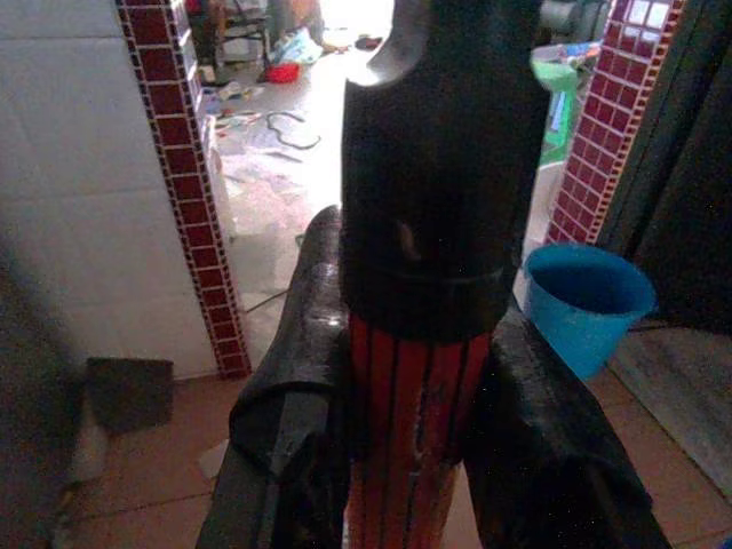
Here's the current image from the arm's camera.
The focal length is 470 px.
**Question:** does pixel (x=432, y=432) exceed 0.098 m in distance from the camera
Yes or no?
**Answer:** No

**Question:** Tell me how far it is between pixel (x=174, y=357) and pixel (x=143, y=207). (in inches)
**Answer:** About 14.3 in

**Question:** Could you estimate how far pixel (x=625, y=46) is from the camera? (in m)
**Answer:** About 0.974 m

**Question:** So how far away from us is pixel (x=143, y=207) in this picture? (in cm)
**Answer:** About 80.7 cm

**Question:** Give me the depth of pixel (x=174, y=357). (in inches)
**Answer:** About 39.9 in

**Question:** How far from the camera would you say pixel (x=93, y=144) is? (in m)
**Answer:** About 0.731 m

